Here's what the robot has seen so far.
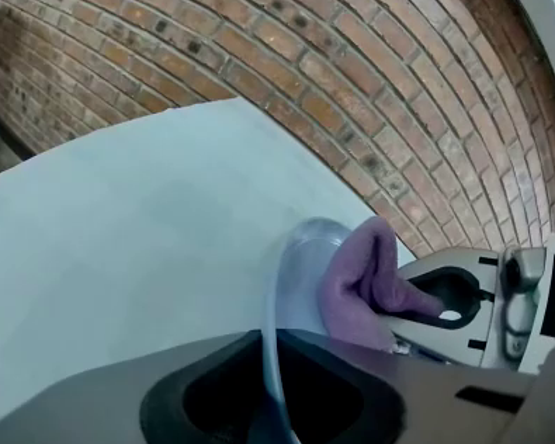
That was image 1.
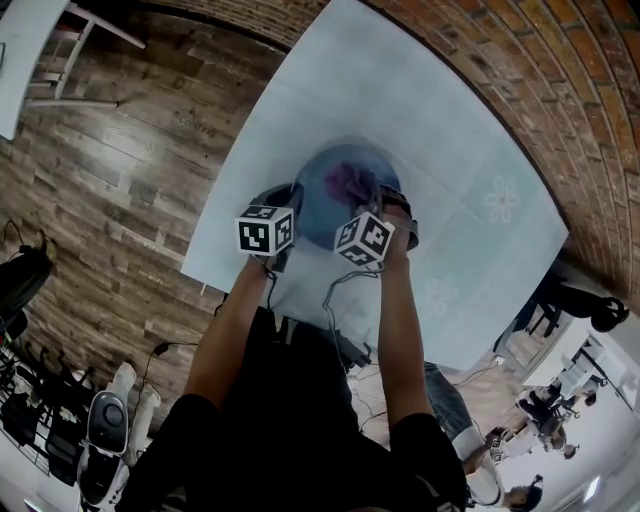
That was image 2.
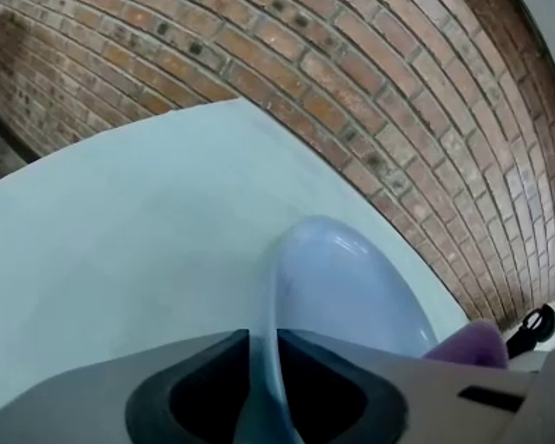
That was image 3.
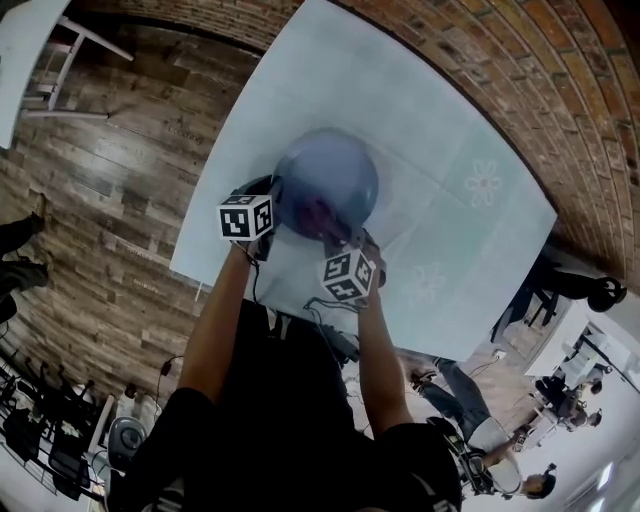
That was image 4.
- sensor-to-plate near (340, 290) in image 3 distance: 19.0 cm
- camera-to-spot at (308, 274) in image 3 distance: 17.0 cm
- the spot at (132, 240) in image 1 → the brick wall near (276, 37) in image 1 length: 48.6 cm
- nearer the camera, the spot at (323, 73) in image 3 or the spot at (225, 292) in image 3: the spot at (225, 292) in image 3
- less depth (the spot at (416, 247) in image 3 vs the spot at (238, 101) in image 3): the spot at (238, 101) in image 3
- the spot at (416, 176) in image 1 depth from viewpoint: 49.8 cm
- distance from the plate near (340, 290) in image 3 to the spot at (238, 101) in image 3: 38.7 cm
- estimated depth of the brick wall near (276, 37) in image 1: 36.5 cm
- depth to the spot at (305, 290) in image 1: 14.7 cm
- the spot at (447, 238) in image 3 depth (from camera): 58.3 cm
